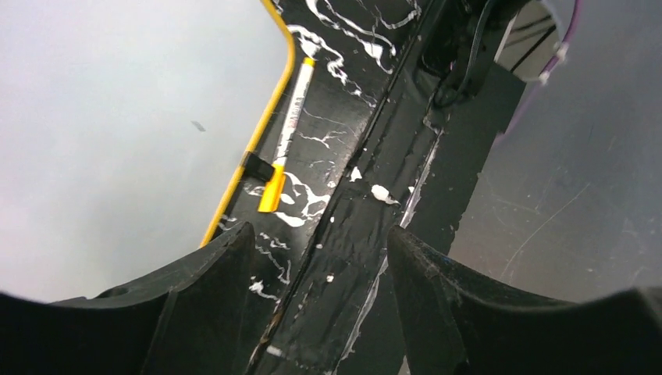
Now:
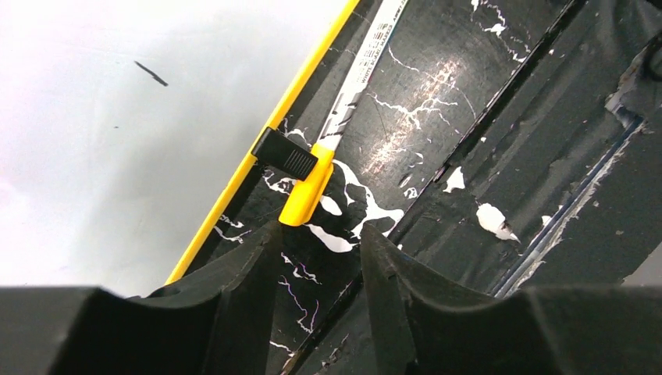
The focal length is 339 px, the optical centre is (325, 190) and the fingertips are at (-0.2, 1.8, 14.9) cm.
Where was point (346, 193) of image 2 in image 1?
[294, 190]
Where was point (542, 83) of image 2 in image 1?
[388, 116]
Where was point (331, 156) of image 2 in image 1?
[282, 169]
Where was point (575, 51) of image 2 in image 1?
[400, 98]
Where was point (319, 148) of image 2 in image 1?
[275, 165]
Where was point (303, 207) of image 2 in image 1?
[272, 199]
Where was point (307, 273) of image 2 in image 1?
[280, 243]
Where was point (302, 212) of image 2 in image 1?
[272, 202]
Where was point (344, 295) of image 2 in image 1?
[305, 255]
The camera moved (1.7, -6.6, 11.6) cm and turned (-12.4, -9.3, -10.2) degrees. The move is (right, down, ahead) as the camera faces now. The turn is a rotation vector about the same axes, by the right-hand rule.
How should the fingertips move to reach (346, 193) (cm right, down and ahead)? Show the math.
In image 1: (294, 190)
Lens distortion: small
Without the rotation = (294, 190) rotated by (12.4, 9.3, 10.2) degrees = (356, 115)
Shift in y = 115 - 193 = -78 px
Pixels from centre = 115 - 190 = -75 px
Depth = (focal length * move down - pixels from centre * move ahead) / shift = (339 * (-6.6) - (-75) * 11.6) / (-78) = (-2237.4 - (-870)) / (-78) = -1367.4 / (-78) = 17.5 cm
Right of the camera = (x - centre x) * depth / focal length = (346 - 325) * 17.5 / 339 = 1.1 cm
Down from the camera = (y - centre y) * depth / focal length = (193 - 190) * 17.5 / 339 = 0.2 cm
Offset = (right, down, depth) - fingertips = (1.1, 0.2, 17.5) - (-0.2, 1.8, 14.9) = (1.3, -1.6, 2.6) cm
Would closing now pinch that exact spot? no
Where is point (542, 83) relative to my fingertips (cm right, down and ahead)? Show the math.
In image 1: (388, 116)
Lens distortion: small
Without the rotation = (388, 116) rotated by (12.4, 9.3, 10.2) degrees = (475, 48)
Shift in x = 475 - 542 = -67 px
Pixels from centre = 475 - 325 = 150 px
Depth = (focal length * move right - pixels from centre * move ahead) / shift = (339 * 1.7 - 150 * 11.6) / (-67) = (576.3 - 1740) / (-67) = -1163.7 / (-67) = 17.4 cm
Right of the camera ~ 11.4 cm
Down from the camera ~ -5.5 cm
Offset = (right, down, depth) - fingertips = (11.4, -5.5, 17.4) - (-0.2, 1.8, 14.9) = (11.6, -7.3, 2.5) cm
Would closing now pinch that exact spot? no
